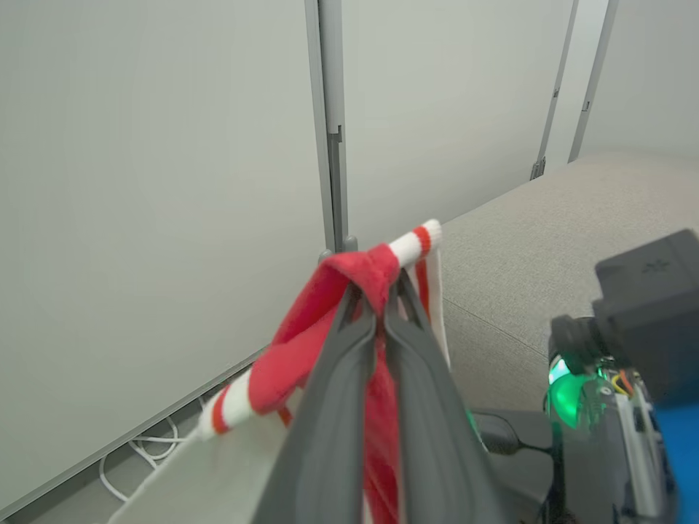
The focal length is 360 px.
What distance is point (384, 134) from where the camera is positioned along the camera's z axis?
789mm

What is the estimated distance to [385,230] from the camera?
3.066 feet

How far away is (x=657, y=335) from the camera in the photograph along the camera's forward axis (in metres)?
0.071

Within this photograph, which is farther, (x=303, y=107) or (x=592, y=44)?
(x=592, y=44)

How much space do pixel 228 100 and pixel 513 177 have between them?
1.135 m

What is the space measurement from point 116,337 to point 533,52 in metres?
1.311

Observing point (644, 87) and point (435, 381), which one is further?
point (644, 87)

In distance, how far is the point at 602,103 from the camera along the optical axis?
3.802 feet

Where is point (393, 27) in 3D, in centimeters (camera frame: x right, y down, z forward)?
(8.6, -46.9, 68.3)

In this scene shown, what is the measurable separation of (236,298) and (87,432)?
0.305 metres

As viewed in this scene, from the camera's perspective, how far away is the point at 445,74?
83.7 centimetres

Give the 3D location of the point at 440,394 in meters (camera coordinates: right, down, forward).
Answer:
(0.016, 0.023, 0.061)

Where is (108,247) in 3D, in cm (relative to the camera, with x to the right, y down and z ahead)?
(-33.1, -2.1, 51.6)

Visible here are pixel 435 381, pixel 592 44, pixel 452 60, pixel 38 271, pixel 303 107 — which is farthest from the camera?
pixel 592 44

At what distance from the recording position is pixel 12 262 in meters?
0.451

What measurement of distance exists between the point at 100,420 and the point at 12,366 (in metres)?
0.170

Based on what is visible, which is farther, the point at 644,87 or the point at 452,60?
the point at 644,87

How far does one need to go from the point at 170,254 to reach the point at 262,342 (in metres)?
0.289

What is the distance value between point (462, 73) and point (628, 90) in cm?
68.7

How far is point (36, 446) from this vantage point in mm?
552

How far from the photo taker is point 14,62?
0.382 m

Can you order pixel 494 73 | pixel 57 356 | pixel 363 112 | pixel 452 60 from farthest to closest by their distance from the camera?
pixel 494 73 > pixel 452 60 > pixel 363 112 > pixel 57 356

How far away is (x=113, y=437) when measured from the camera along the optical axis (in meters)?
0.632
